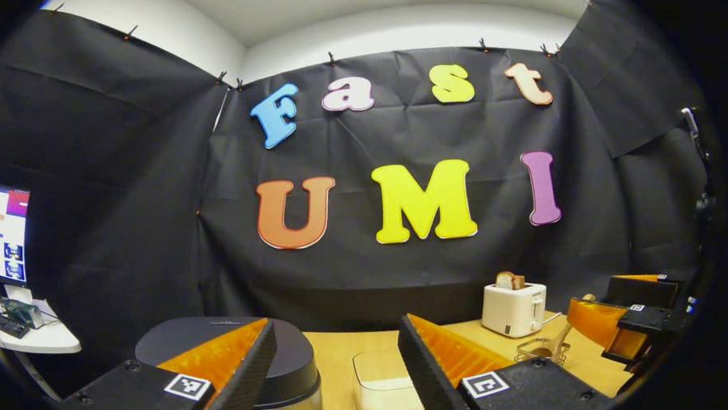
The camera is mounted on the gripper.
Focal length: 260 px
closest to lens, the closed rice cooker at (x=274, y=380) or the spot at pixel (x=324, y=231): the closed rice cooker at (x=274, y=380)
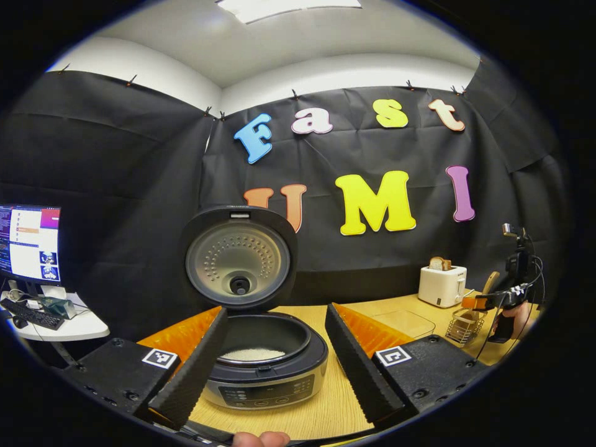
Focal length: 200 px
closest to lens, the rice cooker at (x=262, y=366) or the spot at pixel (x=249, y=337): the rice cooker at (x=262, y=366)
